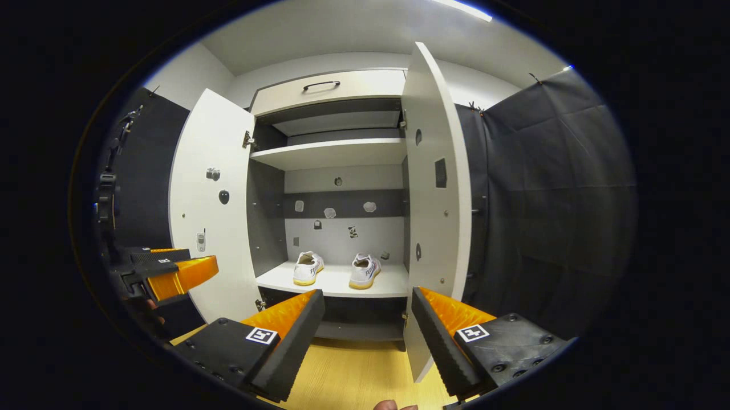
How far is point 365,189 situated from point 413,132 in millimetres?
402

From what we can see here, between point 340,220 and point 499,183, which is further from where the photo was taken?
point 499,183

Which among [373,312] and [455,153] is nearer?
[455,153]

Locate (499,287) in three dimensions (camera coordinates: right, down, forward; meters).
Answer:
(0.854, 0.566, 0.840)

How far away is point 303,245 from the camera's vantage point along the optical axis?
738mm

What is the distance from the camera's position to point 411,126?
14.21 inches

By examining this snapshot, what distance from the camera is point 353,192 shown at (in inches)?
28.71

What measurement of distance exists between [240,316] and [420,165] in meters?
0.620

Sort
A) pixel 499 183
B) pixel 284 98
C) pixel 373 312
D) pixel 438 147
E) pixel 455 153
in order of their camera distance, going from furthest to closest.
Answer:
1. pixel 499 183
2. pixel 373 312
3. pixel 284 98
4. pixel 438 147
5. pixel 455 153

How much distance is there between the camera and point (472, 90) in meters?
1.005

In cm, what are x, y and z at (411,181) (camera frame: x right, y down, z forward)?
(10.5, -7.3, 41.0)

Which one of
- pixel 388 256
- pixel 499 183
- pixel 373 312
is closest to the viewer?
pixel 373 312

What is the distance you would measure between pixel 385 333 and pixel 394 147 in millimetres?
645

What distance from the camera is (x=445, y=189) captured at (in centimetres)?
20.6

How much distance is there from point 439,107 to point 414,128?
0.533ft

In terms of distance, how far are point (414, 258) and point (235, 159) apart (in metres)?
0.535

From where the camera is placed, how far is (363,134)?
0.718m

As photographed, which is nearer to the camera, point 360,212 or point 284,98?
point 284,98

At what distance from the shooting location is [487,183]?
100.4cm

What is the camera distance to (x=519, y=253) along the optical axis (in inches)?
28.82

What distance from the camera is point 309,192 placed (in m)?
0.736

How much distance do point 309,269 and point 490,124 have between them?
1427mm

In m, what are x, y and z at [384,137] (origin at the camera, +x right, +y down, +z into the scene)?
(0.078, -0.344, 0.711)
